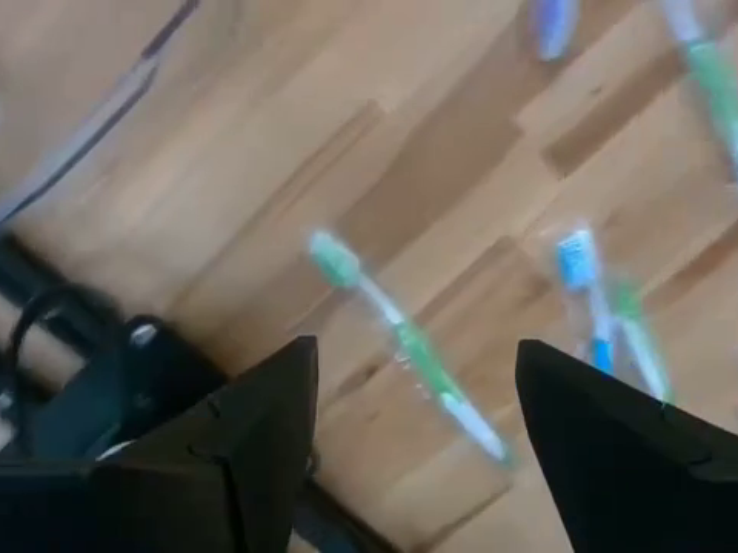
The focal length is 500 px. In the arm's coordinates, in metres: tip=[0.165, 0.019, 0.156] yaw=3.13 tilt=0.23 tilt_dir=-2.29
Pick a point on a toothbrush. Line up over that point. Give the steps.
Toothbrush: at (339, 261)
Spot straight below the gripper: (347, 265)
Gap right in the picture ≈ -0.004 m
Gap up in the picture ≈ 0.002 m
Picture right, in the arm's axes = (cos(yaw), sin(yaw)) = (cos(3.13), sin(3.13)) = (-1.000, 0.012)
Picture up, in the arm's axes = (-sin(yaw), cos(yaw)) = (-0.012, -1.000)
Move = gap right × picture right + gap up × picture up = -0.004 × (-1.000, 0.012) + 0.002 × (-0.012, -1.000) = (0.004, -0.002) m
Target = tip + move = (0.165, 0.019) + (0.004, -0.002) = (0.169, 0.017) m
Length of the move = √(0.004² + (-0.002)²) = 0.004 m
Lined up before the move (within 0.02 m)? 0.004 < 0.02, so yes
